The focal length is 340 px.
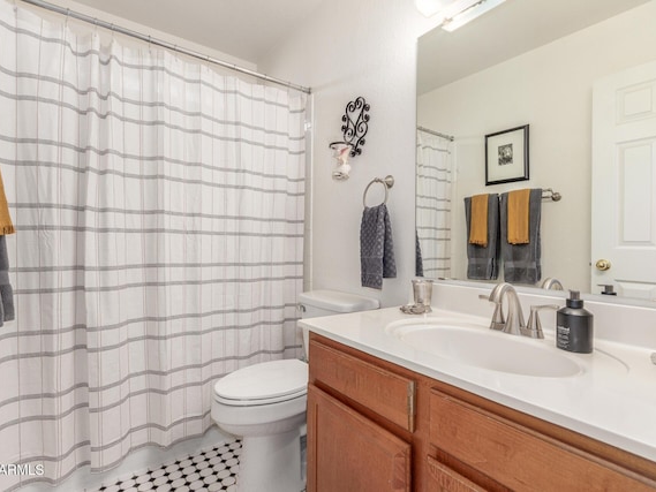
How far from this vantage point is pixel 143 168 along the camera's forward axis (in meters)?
1.57

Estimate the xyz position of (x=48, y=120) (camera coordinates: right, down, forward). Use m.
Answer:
(-1.10, -0.50, 1.35)

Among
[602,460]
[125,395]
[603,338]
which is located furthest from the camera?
[125,395]

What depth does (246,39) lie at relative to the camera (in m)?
2.31

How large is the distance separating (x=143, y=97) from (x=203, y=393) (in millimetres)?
1451

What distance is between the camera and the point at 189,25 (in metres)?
2.15

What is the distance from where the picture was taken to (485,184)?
1.23 m

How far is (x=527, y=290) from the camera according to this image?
109 centimetres

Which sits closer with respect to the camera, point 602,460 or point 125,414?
point 602,460

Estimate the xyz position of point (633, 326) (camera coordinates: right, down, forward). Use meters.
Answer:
(0.79, 0.21, 0.86)

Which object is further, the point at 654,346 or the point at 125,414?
the point at 125,414

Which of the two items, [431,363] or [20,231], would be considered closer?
[431,363]

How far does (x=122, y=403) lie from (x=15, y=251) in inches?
30.0

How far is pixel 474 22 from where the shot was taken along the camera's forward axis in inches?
49.3

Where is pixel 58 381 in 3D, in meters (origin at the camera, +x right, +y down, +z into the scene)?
(-1.08, 0.54, 1.37)

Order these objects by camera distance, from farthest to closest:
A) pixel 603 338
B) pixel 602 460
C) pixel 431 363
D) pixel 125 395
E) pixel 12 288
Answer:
pixel 125 395 > pixel 12 288 > pixel 603 338 > pixel 431 363 > pixel 602 460

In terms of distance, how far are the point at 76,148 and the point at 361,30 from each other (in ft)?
4.64

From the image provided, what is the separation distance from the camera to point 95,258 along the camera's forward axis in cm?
142

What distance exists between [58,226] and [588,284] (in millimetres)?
1888

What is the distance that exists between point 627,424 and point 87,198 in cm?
177

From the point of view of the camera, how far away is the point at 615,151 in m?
0.91

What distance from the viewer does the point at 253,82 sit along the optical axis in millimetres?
2486

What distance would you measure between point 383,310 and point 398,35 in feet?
3.96
